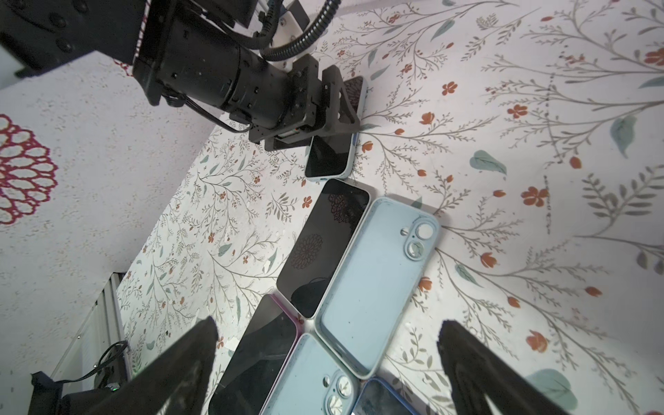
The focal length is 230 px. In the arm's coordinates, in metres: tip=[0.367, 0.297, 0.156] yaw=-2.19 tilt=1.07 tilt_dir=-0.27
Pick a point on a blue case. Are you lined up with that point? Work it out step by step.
Blue case: pixel (377, 277)
Spot straight below the gripper: (413, 336)
Gap right in the image ≈ -0.027 m
Gap up in the image ≈ 0.048 m
Image right, in the arm's axes = (cos(yaw), sin(yaw)) = (cos(-2.19), sin(-2.19)) = (-0.580, -0.814)
Image up, in the arm's axes = (-sin(yaw), cos(yaw)) = (0.814, -0.580)
Move = gap right * image right + gap up * image up = -0.027 * (-0.580, -0.814) + 0.048 * (0.814, -0.580) = (0.055, -0.006) m
New position = tip + move = (0.367, 0.297) + (0.055, -0.006) = (0.422, 0.291) m
Distance to move = sqrt(0.055^2 + (-0.006)^2) = 0.055 m
Lined up (within 0.02 m)? 0.055 >= 0.02, so no
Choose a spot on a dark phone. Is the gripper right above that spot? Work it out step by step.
Dark phone: pixel (342, 202)
Spot straight below the gripper: (413, 336)
Gap right in the image ≈ -0.057 m
Gap up in the image ≈ 0.131 m
Image right, in the arm's axes = (cos(yaw), sin(yaw)) = (cos(-2.19), sin(-2.19)) = (-0.580, -0.814)
Image up, in the arm's axes = (-sin(yaw), cos(yaw)) = (0.814, -0.580)
Move = gap right * image right + gap up * image up = -0.057 * (-0.580, -0.814) + 0.131 * (0.814, -0.580) = (0.140, -0.030) m
New position = tip + move = (0.367, 0.297) + (0.140, -0.030) = (0.507, 0.267) m
Distance to move = sqrt(0.140^2 + (-0.030)^2) = 0.143 m
Lined up (within 0.02 m)? 0.143 >= 0.02, so no
